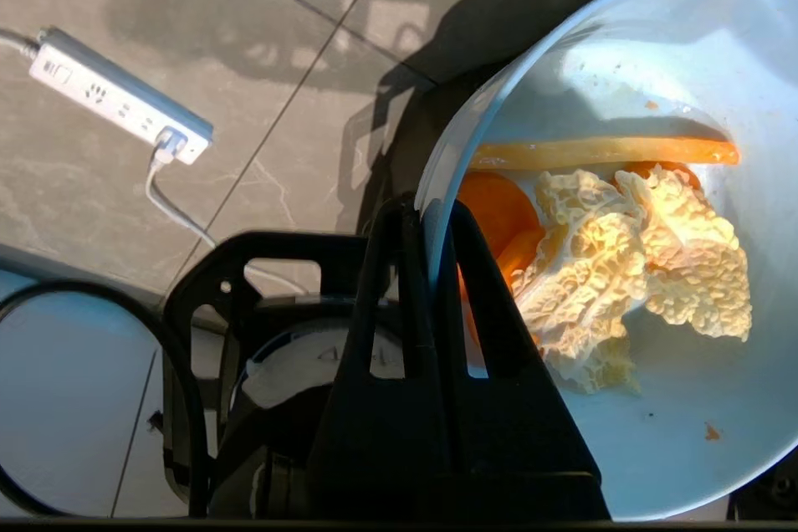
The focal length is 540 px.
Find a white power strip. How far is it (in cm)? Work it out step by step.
Position in the image: (72, 69)
Endpoints: (107, 119), (132, 75)
Size in the image = sqrt((132 - 107)**2 + (119 - 75)**2) = 51 px
Physical size ~ 6.1 cm
Distance = focal length * physical size / size in the image = 540 * 6.1 / 51 = 64.6 cm
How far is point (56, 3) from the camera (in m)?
0.581
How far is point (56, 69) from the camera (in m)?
0.607
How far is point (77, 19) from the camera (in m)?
0.594
